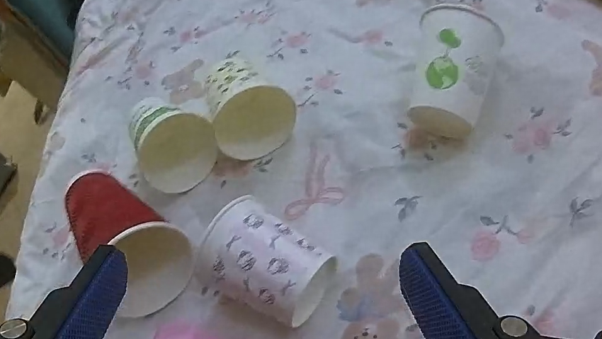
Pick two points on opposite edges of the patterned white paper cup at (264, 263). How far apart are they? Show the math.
Actual size ≈ 5.6 cm
Endpoints: (243, 303), (286, 224)
Size in the image = √((286 - 243)² + (303 - 224)²) = 90 px
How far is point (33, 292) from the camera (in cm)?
32.4
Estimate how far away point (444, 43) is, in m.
0.244
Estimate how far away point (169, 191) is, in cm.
32.7
